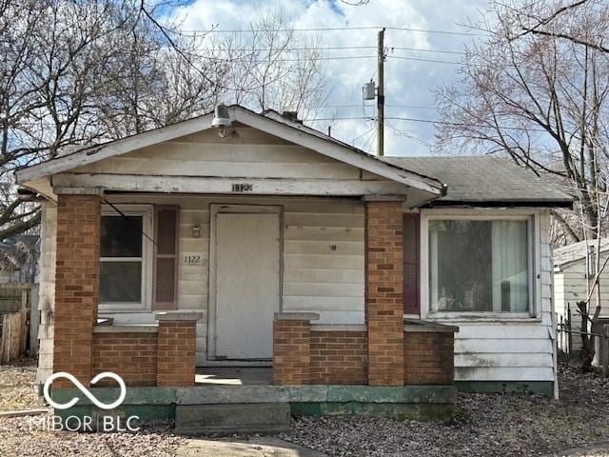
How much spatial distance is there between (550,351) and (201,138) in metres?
6.01

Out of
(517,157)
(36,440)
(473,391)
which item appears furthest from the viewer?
(517,157)

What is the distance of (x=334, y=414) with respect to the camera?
7.18m

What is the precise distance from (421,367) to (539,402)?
8.26ft

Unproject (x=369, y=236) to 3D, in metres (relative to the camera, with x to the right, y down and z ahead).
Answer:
(0.79, 0.10, 7.37)

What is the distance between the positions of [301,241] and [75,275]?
3.42 metres

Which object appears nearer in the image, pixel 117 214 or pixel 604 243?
pixel 117 214

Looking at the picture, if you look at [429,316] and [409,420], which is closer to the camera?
[409,420]

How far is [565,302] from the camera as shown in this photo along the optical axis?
16.6m

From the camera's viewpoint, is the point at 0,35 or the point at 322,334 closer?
the point at 322,334

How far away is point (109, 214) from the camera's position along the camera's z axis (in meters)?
9.05

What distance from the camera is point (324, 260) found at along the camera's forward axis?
30.2 ft

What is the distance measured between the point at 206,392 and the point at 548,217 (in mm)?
5647

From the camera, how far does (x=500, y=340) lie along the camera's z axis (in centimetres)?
910

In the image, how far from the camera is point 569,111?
20500mm

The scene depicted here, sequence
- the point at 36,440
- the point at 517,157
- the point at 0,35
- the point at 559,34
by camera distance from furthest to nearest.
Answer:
the point at 517,157
the point at 0,35
the point at 559,34
the point at 36,440

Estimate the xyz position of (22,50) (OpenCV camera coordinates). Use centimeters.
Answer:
(-694, -437, 1501)

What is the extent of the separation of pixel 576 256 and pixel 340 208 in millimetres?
10614

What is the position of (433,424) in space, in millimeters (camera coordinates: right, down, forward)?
(1524, 2311, 7207)

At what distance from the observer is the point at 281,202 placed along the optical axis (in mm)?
9172

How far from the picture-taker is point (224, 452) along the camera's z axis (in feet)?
19.8

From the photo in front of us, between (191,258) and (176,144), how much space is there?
7.79ft

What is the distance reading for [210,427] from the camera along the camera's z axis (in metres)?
6.74
